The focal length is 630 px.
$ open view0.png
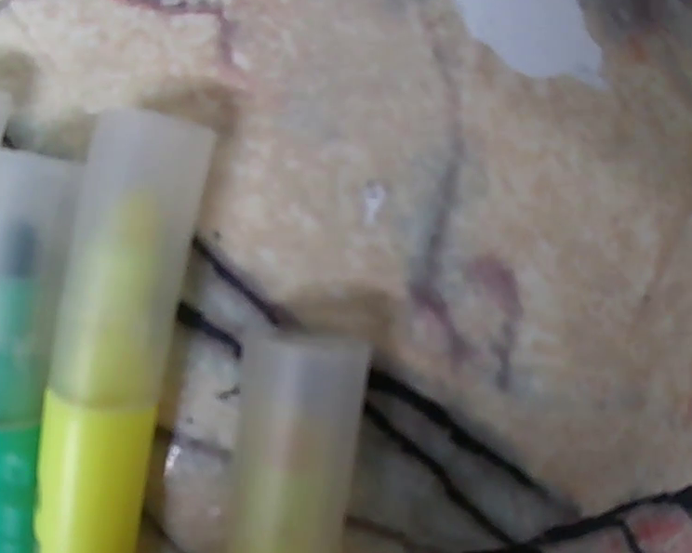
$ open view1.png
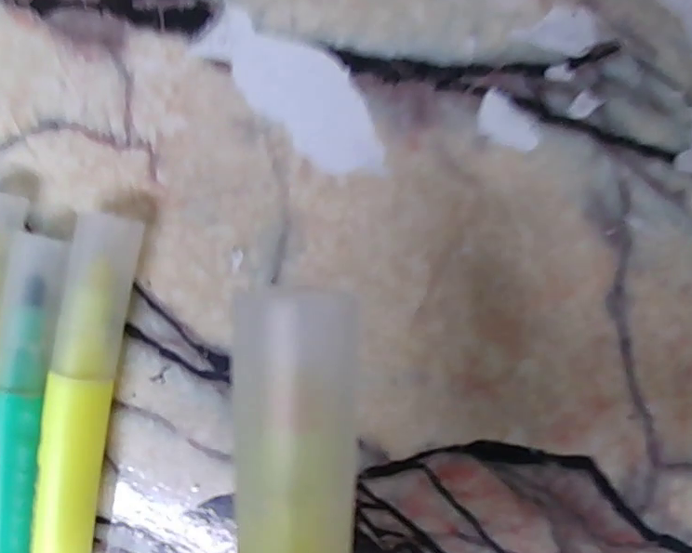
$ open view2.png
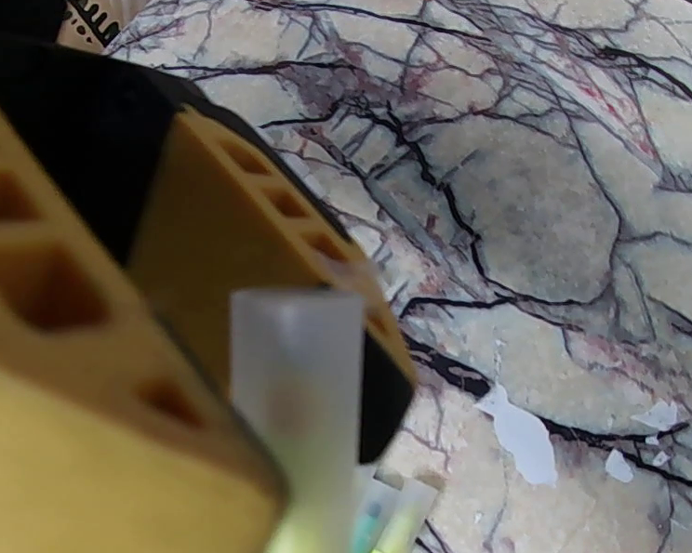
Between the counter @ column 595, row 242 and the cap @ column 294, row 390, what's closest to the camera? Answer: the cap
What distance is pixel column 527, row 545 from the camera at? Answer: 24.1 cm
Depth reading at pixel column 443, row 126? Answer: 35.7 cm
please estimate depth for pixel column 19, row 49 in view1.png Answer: 13.8 cm
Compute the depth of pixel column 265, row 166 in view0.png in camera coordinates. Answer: 8.0 cm
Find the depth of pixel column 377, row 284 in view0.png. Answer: 8.1 cm
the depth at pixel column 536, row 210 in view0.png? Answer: 8.0 cm
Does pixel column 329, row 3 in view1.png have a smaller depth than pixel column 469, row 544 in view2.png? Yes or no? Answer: yes
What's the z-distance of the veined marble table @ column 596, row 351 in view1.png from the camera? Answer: 13.1 cm
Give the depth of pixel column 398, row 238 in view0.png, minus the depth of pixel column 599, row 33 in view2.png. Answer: -27.4 cm
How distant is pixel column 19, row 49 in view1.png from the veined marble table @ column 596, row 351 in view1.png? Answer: 15.9 cm
